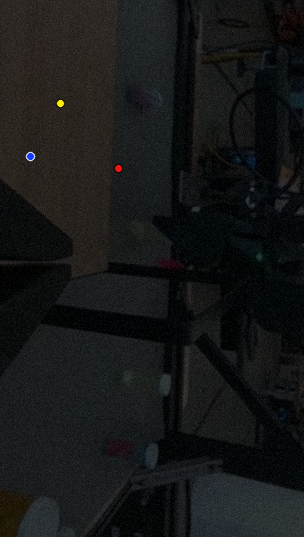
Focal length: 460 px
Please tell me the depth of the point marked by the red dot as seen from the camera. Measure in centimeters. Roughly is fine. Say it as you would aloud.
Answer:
fifty-six centimetres
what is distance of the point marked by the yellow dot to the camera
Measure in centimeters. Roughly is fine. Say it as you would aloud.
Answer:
thirty-five centimetres
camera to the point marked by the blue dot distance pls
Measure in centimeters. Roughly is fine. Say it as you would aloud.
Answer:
thirty-three centimetres
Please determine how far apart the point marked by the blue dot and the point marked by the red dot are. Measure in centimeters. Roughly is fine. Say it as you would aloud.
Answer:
twenty-four centimetres
